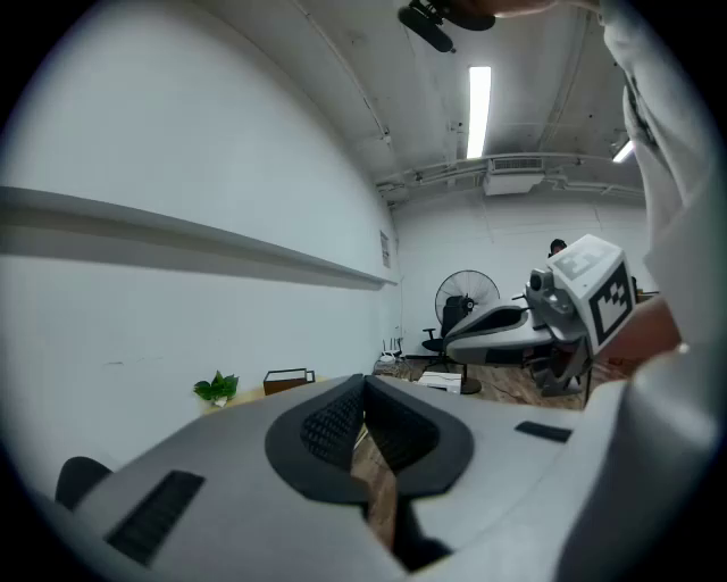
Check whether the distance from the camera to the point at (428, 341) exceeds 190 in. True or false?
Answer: False.
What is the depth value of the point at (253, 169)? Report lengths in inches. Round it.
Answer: 28 in.
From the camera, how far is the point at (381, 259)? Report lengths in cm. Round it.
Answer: 245 cm.
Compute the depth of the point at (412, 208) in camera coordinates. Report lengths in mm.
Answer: 3312 mm.
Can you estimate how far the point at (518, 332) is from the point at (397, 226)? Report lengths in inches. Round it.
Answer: 143 in.
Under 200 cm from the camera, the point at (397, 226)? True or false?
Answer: False.
